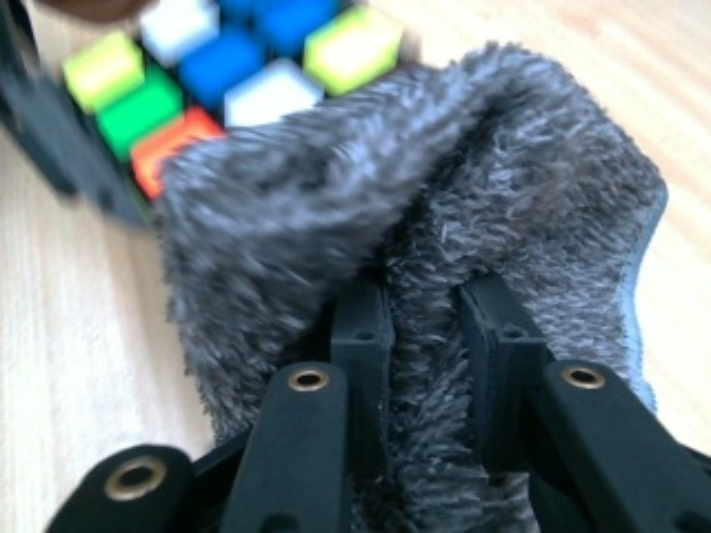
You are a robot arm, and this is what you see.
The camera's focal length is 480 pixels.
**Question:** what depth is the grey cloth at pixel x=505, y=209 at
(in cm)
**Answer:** Approx. 8.8 cm.

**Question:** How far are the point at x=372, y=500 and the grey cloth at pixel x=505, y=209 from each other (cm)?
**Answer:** Approx. 5.8 cm.

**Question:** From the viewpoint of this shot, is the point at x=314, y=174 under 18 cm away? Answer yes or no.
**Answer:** Yes.

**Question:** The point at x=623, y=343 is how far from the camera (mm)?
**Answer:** Approx. 101 mm.

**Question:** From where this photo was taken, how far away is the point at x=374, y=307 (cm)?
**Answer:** Approx. 8.2 cm.

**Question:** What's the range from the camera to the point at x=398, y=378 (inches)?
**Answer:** Approx. 3.5 in.

